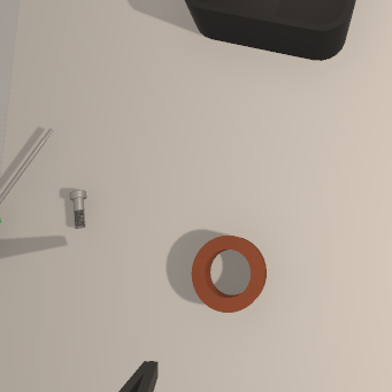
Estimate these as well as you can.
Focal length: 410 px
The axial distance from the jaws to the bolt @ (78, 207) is 7.8 in.
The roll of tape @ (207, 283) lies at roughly 11.2 in from the camera.
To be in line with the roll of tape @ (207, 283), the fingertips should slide 2.0 in to the left.
